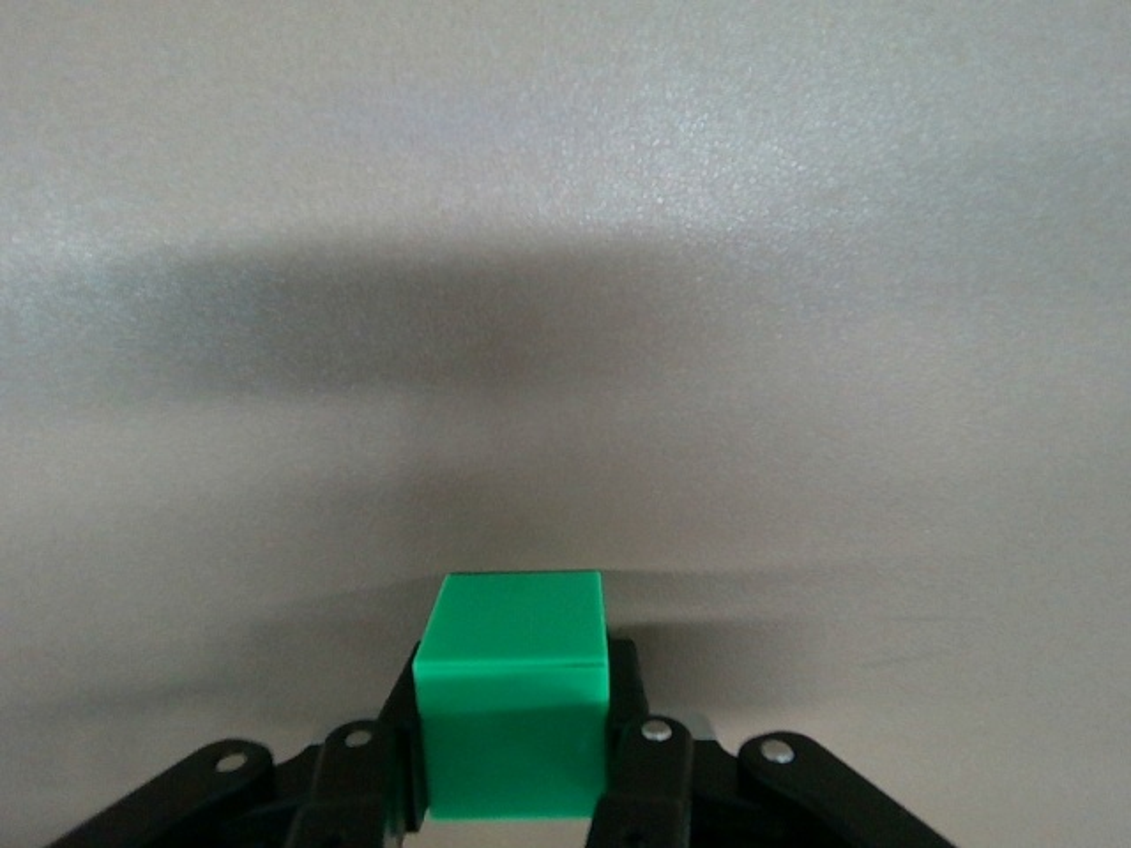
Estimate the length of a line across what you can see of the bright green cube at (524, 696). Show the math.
Actual size ≈ 3.5 cm
Opposite edges: (417, 696), (608, 696)
Apparent size = 608 - 417 = 191 px
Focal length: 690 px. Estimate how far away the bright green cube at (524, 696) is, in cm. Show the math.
Depth = focal length × actual size / apparent size = 690 × 3.5 / 191 = 12.6 cm
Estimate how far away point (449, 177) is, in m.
0.131
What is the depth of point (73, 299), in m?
0.137
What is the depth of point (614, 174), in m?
0.130
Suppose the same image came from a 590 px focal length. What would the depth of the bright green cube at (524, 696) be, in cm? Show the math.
Depth = focal length × actual size / apparent size = 590 × 3.5 / 191 = 10.8 cm
